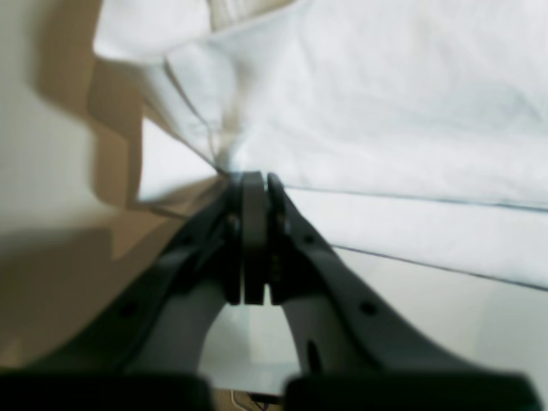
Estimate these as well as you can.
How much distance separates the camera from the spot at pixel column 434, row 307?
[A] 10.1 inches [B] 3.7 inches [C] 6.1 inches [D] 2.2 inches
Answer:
[C] 6.1 inches
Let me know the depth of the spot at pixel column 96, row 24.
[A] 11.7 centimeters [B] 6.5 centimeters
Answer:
[A] 11.7 centimeters
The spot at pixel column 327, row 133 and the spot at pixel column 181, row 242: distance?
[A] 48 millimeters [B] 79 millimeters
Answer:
[B] 79 millimeters
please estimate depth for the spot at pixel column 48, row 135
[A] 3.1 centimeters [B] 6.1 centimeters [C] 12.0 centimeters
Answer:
[C] 12.0 centimeters
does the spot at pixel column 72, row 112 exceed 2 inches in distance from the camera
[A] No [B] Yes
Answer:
[B] Yes
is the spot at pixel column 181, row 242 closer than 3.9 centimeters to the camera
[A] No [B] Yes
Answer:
[A] No
